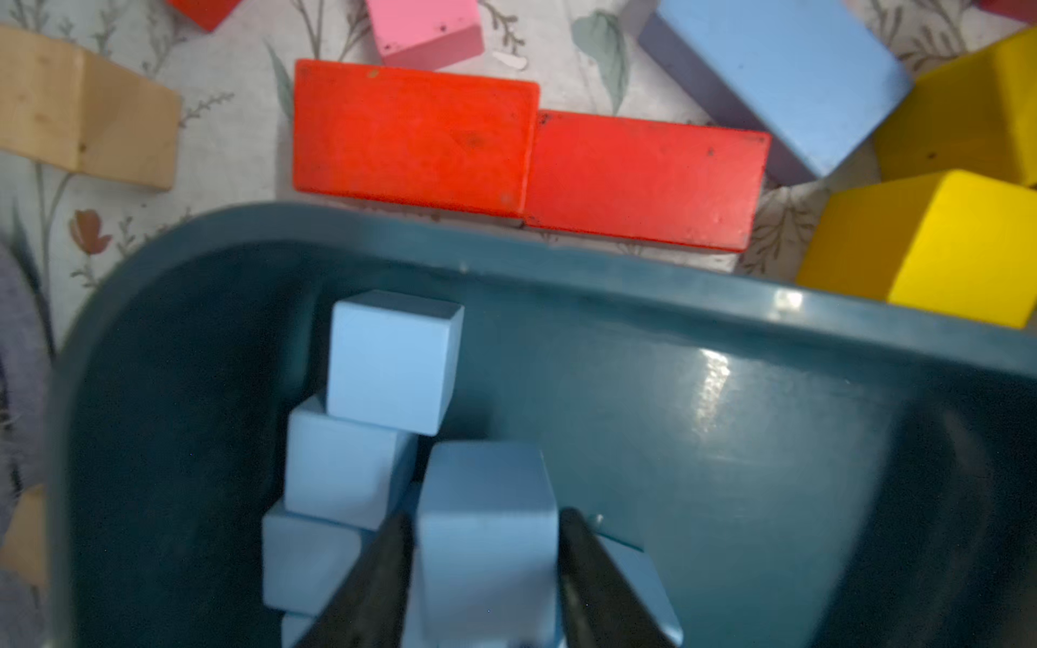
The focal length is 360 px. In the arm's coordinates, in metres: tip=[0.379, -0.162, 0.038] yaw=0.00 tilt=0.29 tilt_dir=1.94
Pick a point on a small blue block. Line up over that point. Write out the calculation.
Small blue block: pixel (311, 549)
Where the gripper would land: (502, 464)
Error right in the picture ≈ -0.049 m
Error up in the picture ≈ -0.007 m
Picture right, in the arm's axes = (cos(yaw), sin(yaw)) = (cos(0.00), sin(0.00)) = (1.000, 0.000)
Picture up, in the arm's axes = (-sin(yaw), cos(yaw)) = (0.000, 1.000)
Move = error right × picture right + error up × picture up = -0.049 × (1.000, 0.000) + (-0.007) × (0.000, 1.000) = (-0.049, -0.007) m
Goal = tip + move = (0.379, -0.162) + (-0.049, -0.007) = (0.330, -0.169) m
Distance to move = √((-0.049)² + (-0.007)²) = 0.049 m
Lined up to begin with (within 0.02 m)? 0.049 ≥ 0.02, so no
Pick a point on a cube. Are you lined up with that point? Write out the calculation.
Cube: pixel (351, 462)
Where the gripper would land: (502, 464)
Error right in the picture ≈ -0.037 m
Error up in the picture ≈ 0.017 m
Picture right, in the arm's axes = (cos(yaw), sin(yaw)) = (cos(0.00), sin(0.00)) = (1.000, 0.000)
Picture up, in the arm's axes = (-sin(yaw), cos(yaw)) = (0.000, 1.000)
Move = error right × picture right + error up × picture up = -0.037 × (1.000, 0.000) + 0.017 × (0.000, 1.000) = (-0.037, 0.017) m
Goal = tip + move = (0.379, -0.162) + (-0.037, 0.017) = (0.342, -0.145) m
Distance to move = √((-0.037)² + 0.017²) = 0.041 m
Lined up (within 0.02 m)? 0.041 ≥ 0.02, so no
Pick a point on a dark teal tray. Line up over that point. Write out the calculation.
Dark teal tray: pixel (794, 437)
Where the gripper would land: (502, 464)
Error right in the picture ≈ 0.090 m
Error up in the picture ≈ 0.013 m
Picture right, in the arm's axes = (cos(yaw), sin(yaw)) = (cos(0.00), sin(0.00)) = (1.000, 0.000)
Picture up, in the arm's axes = (-sin(yaw), cos(yaw)) = (0.000, 1.000)
Move = error right × picture right + error up × picture up = 0.090 × (1.000, 0.000) + 0.013 × (0.000, 1.000) = (0.090, 0.013) m
Goal = tip + move = (0.379, -0.162) + (0.090, 0.013) = (0.469, -0.149) m
Distance to move = √(0.090² + 0.013²) = 0.091 m
Lined up to begin with (within 0.02 m)? 0.091 ≥ 0.02, so no
